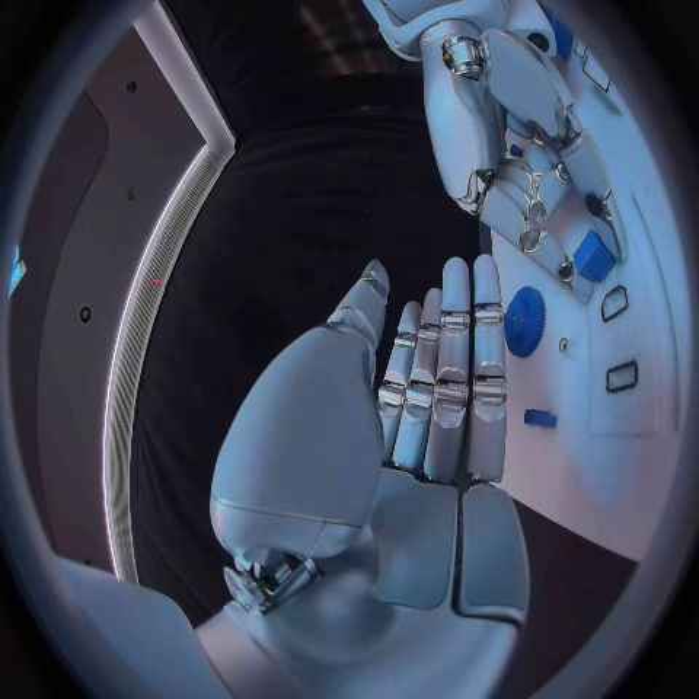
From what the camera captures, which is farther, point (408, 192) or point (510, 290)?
point (408, 192)

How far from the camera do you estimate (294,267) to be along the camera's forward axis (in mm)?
677

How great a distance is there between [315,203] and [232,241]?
420mm

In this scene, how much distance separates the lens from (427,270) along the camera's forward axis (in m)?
0.579

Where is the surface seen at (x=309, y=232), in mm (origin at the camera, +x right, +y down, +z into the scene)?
(-161, -355, 681)

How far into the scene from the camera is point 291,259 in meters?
0.683

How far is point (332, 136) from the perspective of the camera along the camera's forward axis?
2.357 ft

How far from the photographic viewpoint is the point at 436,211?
0.601m

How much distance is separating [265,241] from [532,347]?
2.815 feet

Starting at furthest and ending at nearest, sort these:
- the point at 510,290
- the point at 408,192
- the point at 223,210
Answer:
the point at 223,210 → the point at 408,192 → the point at 510,290

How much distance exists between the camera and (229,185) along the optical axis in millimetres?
843

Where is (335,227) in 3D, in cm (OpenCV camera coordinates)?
(-6.2, -35.5, 66.1)

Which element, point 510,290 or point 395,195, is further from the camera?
point 395,195

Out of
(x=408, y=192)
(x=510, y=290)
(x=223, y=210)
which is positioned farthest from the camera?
(x=223, y=210)

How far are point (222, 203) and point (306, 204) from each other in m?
0.576

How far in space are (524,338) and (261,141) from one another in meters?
1.361

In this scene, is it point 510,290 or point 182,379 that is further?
point 182,379

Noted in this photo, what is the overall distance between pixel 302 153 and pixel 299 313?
650mm

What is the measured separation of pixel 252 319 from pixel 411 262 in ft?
1.912

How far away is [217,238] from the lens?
80.0 centimetres

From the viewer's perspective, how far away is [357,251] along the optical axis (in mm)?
633

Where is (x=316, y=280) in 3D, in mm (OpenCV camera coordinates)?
(-122, -194, 652)

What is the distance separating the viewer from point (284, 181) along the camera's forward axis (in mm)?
740
